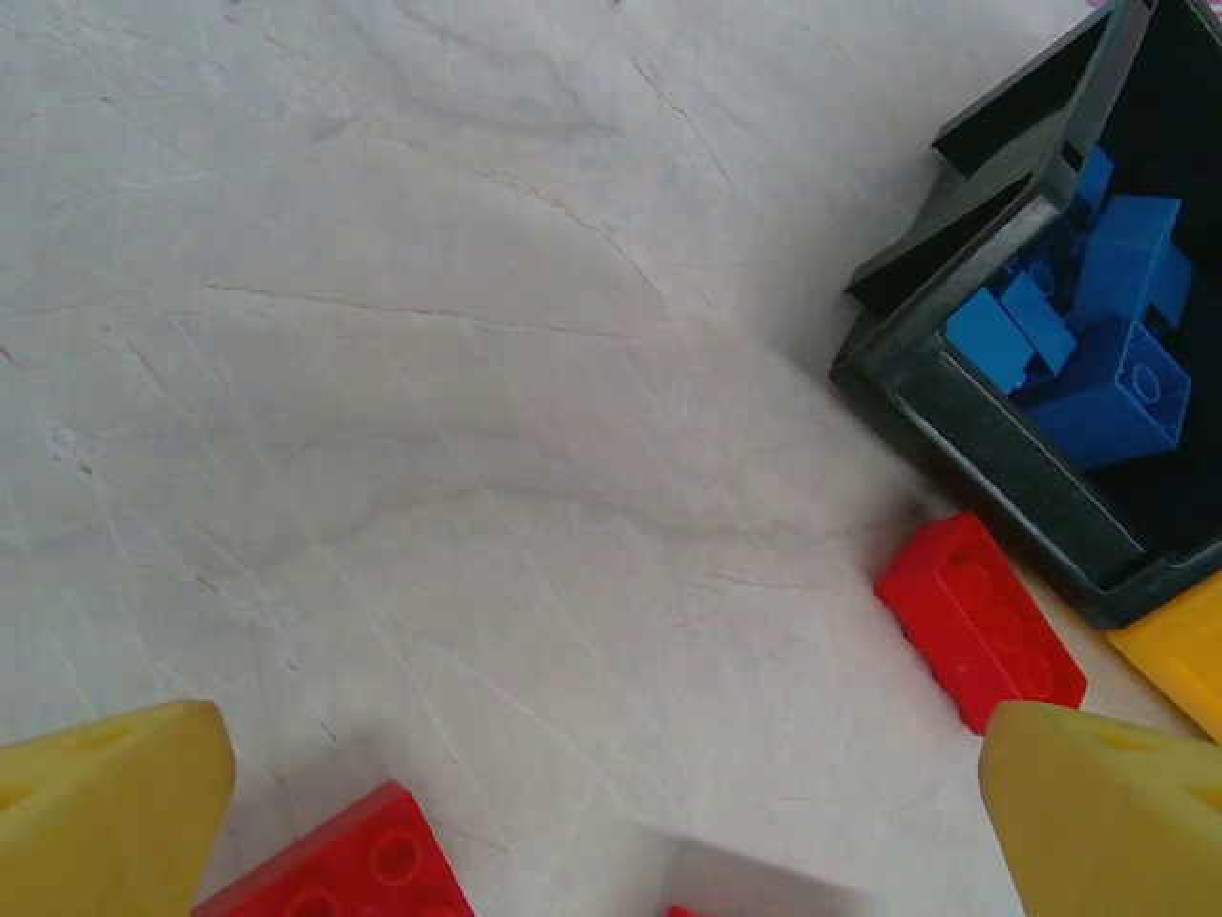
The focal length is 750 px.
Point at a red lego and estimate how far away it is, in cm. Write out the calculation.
Pixel: (951, 587)
Edges: (930, 664), (1029, 596)
Size in the image = √((1029 - 930)² + (664 - 596)²) = 120 px
Actual size ≈ 3.6 cm
Depth = focal length × actual size / size in the image = 750 × 3.6 / 120 = 22.5 cm
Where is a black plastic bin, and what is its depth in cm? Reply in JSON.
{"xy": [1121, 535], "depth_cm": 21.2}
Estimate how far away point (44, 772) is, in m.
0.071
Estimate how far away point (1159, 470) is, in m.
0.238
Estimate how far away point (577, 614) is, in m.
0.184
